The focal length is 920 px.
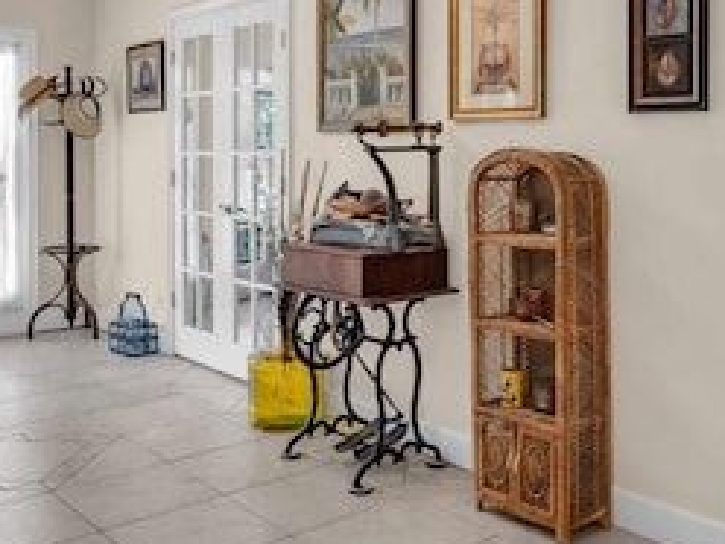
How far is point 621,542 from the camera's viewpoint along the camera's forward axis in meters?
3.06

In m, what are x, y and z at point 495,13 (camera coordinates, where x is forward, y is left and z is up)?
(3.36, -0.50, 0.98)

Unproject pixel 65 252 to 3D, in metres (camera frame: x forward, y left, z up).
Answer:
(6.46, 1.99, 0.16)

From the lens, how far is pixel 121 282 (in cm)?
643

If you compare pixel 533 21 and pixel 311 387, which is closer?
pixel 533 21

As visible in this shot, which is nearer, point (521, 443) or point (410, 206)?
point (521, 443)

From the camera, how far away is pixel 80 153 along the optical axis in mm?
6665

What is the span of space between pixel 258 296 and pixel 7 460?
4.81ft

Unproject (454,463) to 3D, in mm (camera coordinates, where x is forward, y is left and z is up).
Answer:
(3773, -377, -743)

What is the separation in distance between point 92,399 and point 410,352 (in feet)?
6.10

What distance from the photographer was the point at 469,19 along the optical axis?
3471 mm

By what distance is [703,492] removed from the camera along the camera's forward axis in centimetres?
292

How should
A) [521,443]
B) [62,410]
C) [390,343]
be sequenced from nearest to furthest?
[521,443]
[390,343]
[62,410]

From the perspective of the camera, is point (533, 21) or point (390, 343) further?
point (390, 343)

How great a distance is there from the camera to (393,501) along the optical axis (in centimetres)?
345

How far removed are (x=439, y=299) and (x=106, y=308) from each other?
3.53m

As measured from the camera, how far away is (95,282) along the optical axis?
673 cm

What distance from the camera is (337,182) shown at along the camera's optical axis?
425 cm

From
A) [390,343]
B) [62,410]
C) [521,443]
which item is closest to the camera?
[521,443]

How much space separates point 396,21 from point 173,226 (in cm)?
242

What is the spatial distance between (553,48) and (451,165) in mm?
692

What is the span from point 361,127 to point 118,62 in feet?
10.5

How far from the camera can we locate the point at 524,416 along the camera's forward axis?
10.2 ft
